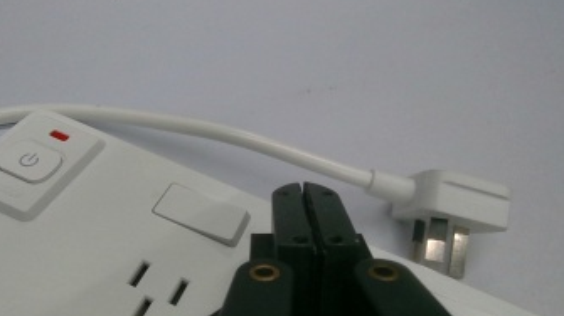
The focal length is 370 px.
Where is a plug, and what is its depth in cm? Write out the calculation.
Pixel: (457, 205)
Endpoints: (394, 203), (480, 231)
Span in the image = √((480 − 394)² + (231 − 203)²) = 90 px
Actual span ≈ 3.3 cm
Depth = focal length × actual span ÷ span in the image = 370 × 3.3 ÷ 90 = 13.6 cm
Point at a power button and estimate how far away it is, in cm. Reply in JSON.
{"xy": [29, 162], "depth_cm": 11.8}
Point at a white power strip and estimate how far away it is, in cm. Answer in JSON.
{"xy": [53, 261], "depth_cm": 10.4}
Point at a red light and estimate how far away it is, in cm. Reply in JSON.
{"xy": [58, 133], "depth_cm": 12.8}
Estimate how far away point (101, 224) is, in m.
0.11
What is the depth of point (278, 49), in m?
0.23
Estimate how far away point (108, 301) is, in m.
0.10
